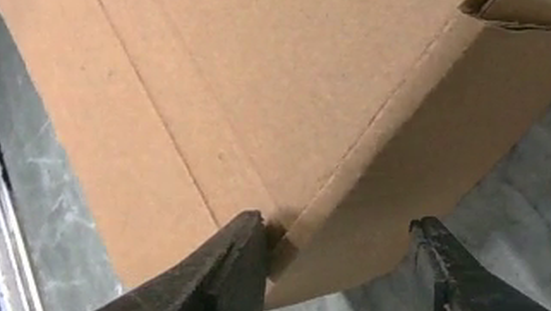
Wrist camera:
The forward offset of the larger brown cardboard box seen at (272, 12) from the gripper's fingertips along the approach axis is 0.029 m.
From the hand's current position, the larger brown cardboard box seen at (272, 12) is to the left.
